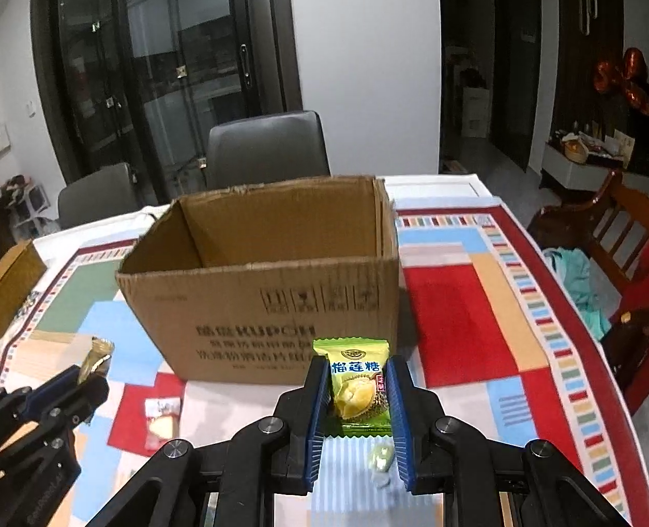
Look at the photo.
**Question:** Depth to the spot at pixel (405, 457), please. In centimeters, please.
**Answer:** 6.4 cm or so.

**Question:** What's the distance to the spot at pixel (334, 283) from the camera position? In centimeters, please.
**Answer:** Approximately 20.9 cm.

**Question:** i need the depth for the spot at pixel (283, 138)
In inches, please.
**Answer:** Around 35.1 in.

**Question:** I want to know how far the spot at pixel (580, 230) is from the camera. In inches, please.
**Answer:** 22.9 in, roughly.

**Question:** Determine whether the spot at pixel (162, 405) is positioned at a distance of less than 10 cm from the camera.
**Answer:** Nope

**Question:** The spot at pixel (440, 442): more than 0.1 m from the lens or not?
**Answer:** Nope

